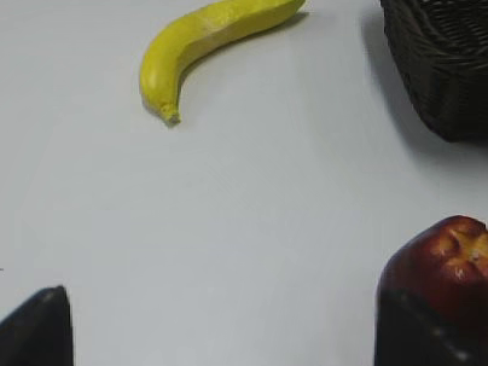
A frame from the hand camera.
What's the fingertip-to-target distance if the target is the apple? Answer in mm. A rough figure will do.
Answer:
215 millimeters from the fingertips.
